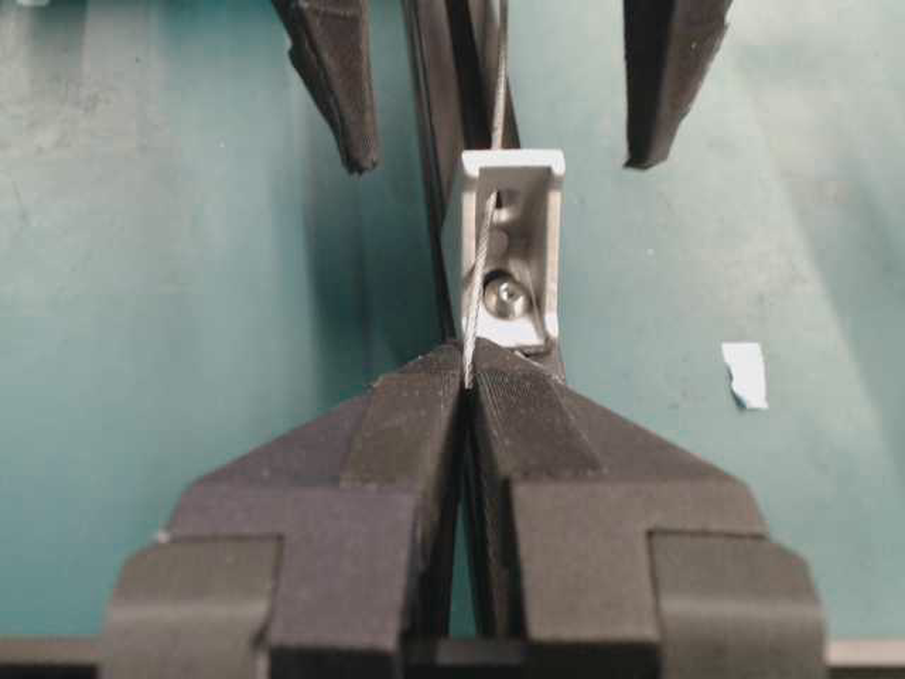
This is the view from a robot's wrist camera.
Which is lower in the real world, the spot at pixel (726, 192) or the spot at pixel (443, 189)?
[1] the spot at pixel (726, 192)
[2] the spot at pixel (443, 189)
[1] the spot at pixel (726, 192)
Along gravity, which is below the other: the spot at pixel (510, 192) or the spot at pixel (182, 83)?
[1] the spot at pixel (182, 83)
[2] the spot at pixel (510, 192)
[1] the spot at pixel (182, 83)
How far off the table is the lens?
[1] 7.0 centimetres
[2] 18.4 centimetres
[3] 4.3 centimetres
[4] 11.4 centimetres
[2] 18.4 centimetres
